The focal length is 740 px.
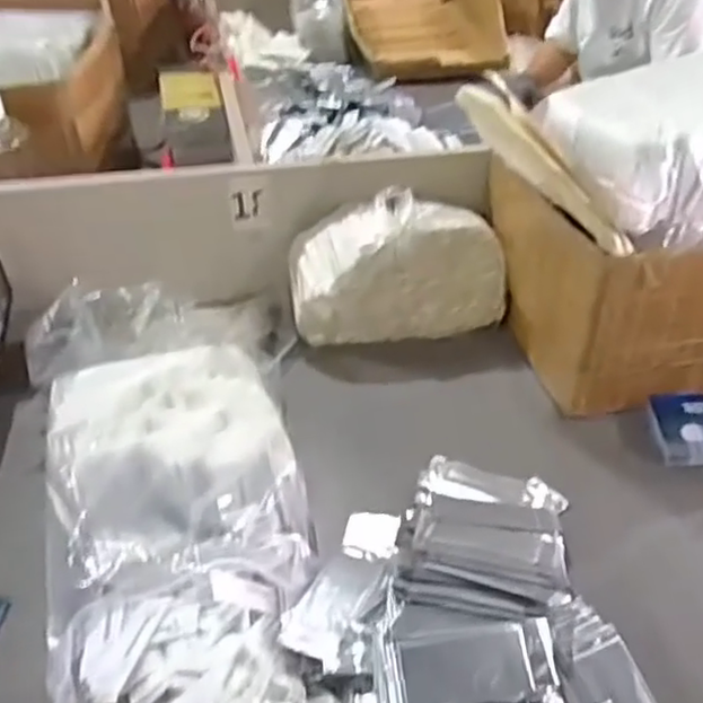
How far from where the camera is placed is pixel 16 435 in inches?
32.29

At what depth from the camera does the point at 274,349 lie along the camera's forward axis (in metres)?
0.938

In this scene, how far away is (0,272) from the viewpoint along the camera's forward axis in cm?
88.1

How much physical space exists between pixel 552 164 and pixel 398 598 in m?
0.435

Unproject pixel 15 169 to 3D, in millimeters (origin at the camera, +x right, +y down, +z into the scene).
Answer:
(-403, -222, 955)

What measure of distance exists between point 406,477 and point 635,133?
0.426 meters

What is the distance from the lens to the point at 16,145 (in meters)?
0.939

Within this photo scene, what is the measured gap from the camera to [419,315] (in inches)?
36.50

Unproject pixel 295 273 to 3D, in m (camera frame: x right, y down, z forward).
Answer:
(-0.066, -0.097, 0.931)

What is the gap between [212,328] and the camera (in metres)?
0.887

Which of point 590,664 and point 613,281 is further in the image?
point 613,281

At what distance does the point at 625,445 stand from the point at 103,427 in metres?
0.529

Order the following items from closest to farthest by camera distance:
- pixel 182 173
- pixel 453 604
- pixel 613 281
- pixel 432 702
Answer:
pixel 432 702 < pixel 453 604 < pixel 613 281 < pixel 182 173

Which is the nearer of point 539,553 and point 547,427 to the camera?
point 539,553

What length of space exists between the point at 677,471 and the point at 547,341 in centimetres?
20.0

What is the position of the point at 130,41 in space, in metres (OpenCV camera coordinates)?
(-0.463, -0.664, 1.638)

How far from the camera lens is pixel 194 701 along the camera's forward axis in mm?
549

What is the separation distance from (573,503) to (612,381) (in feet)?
0.510

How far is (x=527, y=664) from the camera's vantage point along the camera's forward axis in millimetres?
518

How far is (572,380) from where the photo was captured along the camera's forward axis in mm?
797

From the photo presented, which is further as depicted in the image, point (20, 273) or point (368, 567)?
point (20, 273)

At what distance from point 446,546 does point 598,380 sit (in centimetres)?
28.5

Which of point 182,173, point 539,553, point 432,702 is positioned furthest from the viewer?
point 182,173
